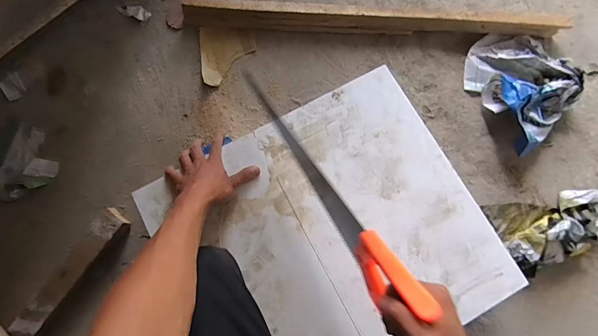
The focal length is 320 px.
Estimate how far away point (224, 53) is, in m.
0.67
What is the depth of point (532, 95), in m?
0.61
